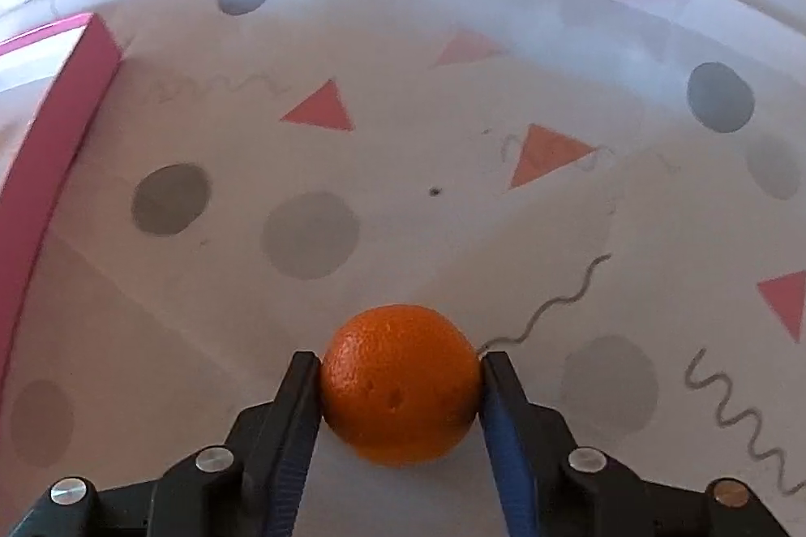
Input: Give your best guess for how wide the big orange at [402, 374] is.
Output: About 3.6 centimeters.
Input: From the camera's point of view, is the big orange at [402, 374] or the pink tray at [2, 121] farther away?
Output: The pink tray.
